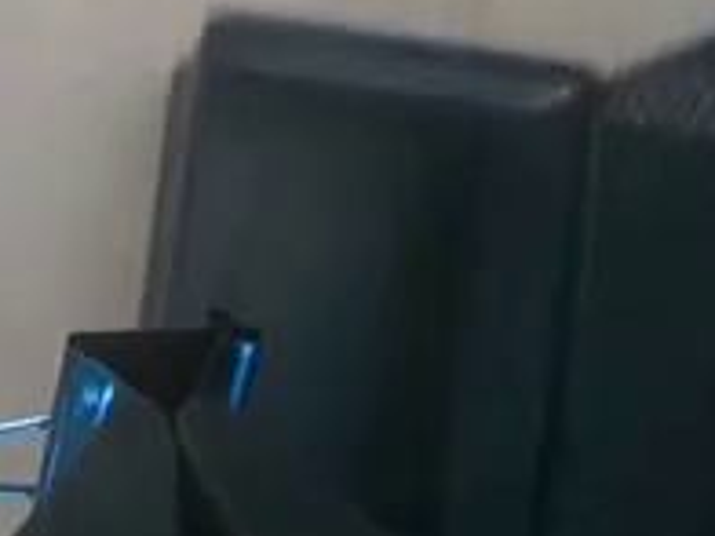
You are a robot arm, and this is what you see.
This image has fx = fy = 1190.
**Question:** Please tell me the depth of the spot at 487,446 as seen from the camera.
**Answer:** Its depth is about 8.0 inches.

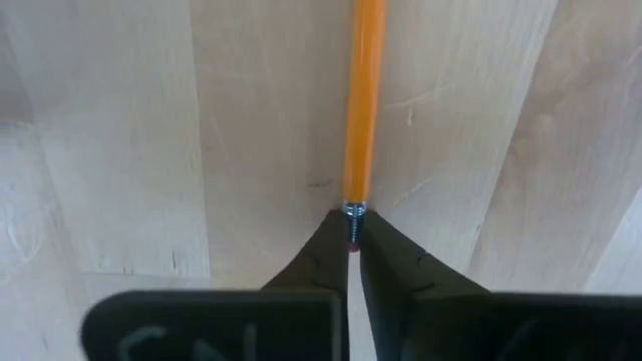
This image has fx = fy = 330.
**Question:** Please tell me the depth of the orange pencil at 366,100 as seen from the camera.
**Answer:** Its depth is about 3.3 inches.

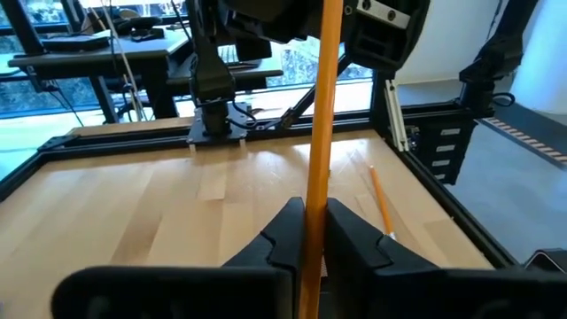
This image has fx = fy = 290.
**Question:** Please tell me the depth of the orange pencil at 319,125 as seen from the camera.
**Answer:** Its depth is about 3.8 inches.

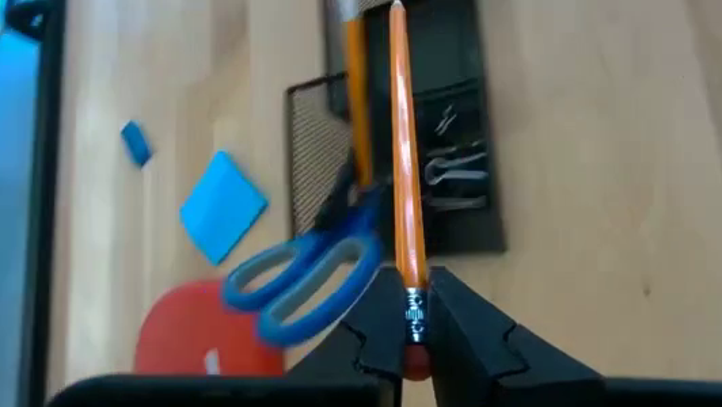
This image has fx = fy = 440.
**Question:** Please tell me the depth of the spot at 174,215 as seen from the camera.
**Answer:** Its depth is about 16.9 inches.

